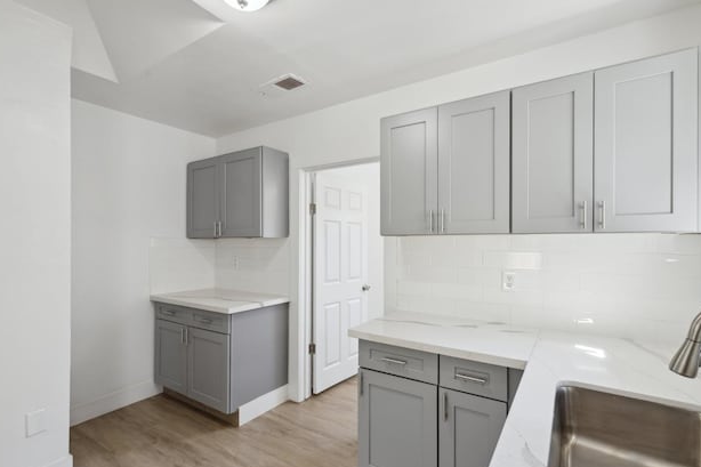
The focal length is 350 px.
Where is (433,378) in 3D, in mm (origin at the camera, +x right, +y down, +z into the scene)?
(410, 719, 1747)

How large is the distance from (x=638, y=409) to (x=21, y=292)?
2717mm

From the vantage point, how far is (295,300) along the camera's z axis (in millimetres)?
3100

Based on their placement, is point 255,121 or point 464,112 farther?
point 255,121

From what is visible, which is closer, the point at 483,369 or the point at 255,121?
the point at 483,369

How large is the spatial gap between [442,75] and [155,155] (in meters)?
2.63

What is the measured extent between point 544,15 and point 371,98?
124cm

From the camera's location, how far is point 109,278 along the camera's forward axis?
294 cm

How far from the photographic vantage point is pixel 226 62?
221 cm

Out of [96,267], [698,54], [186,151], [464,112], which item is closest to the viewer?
[698,54]

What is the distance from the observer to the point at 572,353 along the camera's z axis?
5.11ft

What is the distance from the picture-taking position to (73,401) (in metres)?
2.71

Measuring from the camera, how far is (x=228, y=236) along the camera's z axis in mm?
3158

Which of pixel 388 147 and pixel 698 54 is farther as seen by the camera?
pixel 388 147

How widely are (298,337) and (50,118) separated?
2.26 m

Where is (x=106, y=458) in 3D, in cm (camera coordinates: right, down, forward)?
(-159, 146, 229)

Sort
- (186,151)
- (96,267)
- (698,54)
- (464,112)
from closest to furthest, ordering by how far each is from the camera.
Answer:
(698,54) < (464,112) < (96,267) < (186,151)

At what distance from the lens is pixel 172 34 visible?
197 centimetres

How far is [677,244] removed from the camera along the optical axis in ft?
5.60

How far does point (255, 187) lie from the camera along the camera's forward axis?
298 cm

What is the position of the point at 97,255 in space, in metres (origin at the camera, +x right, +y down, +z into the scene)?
(-2.07, 0.18, 2.89)

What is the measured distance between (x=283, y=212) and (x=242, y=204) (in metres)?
0.36

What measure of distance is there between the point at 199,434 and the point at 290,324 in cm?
104
